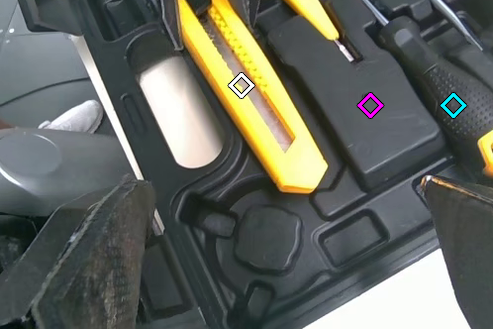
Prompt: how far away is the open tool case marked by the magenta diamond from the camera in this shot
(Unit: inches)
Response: 6.9 in

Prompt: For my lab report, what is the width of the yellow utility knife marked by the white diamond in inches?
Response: 1.1 in

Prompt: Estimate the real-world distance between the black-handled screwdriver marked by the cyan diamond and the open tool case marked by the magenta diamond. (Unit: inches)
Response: 1.3 in

